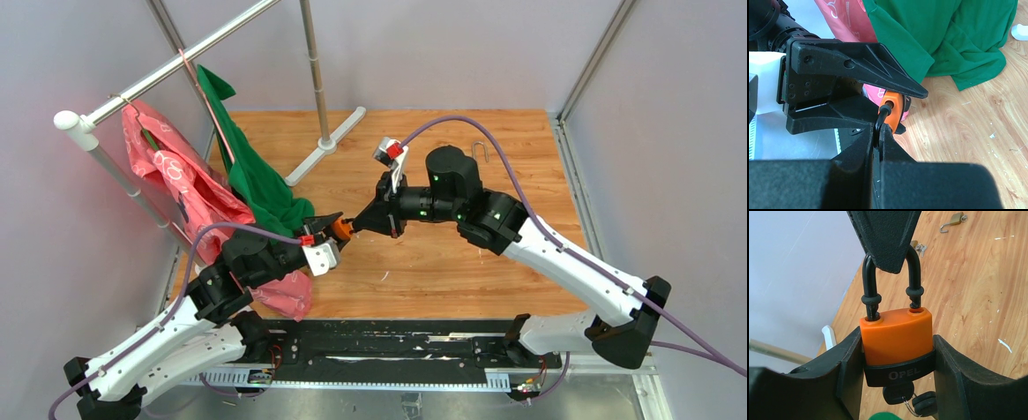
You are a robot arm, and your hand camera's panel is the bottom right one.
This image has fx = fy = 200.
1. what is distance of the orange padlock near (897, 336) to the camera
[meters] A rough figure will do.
about 0.11m
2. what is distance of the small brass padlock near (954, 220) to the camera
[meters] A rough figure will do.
about 0.58m
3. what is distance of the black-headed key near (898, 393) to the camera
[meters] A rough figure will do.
about 0.12m
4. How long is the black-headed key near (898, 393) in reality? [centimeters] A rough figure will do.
about 2cm
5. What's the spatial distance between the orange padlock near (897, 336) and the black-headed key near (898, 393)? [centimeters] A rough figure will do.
about 4cm
